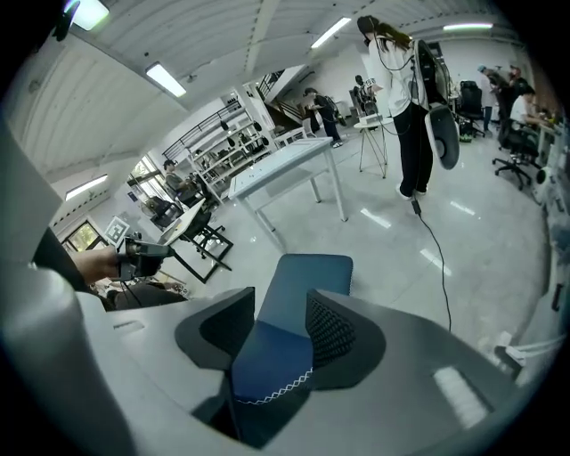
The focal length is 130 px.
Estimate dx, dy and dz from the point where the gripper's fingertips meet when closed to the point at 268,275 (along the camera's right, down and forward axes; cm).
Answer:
(-12.1, 41.9, 112.8)

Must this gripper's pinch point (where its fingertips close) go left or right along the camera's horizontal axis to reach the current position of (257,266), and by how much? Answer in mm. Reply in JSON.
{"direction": "left", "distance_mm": 247}

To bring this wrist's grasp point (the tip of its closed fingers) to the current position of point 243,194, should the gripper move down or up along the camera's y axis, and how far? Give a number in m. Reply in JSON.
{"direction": "up", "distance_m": 0.255}

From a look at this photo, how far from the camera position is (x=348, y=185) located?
1600mm

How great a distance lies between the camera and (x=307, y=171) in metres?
1.047

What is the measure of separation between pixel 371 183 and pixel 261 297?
1.757 m

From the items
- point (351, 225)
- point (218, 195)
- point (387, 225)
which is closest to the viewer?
point (387, 225)

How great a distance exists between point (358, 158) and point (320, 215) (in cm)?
148.0

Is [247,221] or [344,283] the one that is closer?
[344,283]

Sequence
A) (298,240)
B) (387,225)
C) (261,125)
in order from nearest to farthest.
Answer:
(387,225), (298,240), (261,125)

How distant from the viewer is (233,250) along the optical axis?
1.769 meters

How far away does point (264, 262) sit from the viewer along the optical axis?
1383mm

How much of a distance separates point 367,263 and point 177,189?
3194 mm

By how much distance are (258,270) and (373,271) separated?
40.75 inches

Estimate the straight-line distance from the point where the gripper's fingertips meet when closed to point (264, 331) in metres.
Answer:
0.551

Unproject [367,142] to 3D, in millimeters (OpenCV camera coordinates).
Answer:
(1819, -1793, 2319)

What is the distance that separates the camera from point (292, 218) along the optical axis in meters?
1.660

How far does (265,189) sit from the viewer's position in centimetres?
116.2

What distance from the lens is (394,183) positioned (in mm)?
1251

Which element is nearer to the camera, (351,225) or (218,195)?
(351,225)

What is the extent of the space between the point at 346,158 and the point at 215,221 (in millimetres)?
2964

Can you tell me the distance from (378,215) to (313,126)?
296.7 cm

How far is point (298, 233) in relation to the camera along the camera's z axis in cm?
142.4

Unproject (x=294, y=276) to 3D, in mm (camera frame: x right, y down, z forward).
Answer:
(59, 242, 622)

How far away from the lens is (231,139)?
279.3cm

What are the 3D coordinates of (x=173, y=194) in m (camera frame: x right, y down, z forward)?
(-2.239, -0.649, 2.300)

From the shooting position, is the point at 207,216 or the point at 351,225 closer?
the point at 351,225
